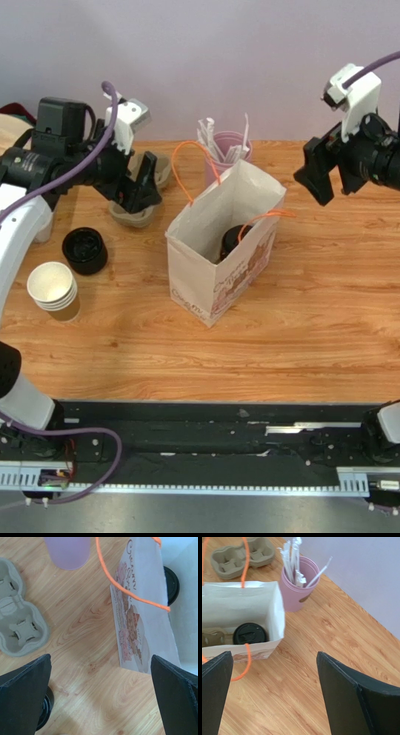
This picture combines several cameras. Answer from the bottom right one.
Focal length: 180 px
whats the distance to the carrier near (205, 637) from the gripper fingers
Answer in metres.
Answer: 0.381 metres
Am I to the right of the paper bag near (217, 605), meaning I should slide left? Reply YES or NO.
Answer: YES
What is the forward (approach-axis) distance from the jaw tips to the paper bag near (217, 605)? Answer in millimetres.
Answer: 219 millimetres
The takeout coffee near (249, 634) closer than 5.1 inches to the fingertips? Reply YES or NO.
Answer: NO
